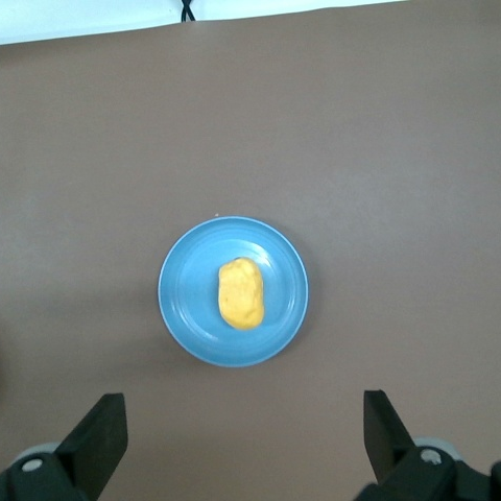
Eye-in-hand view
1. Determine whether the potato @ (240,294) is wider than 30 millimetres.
yes
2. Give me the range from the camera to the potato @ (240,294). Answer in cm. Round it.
approximately 50 centimetres
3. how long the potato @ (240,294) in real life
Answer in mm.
approximately 91 millimetres
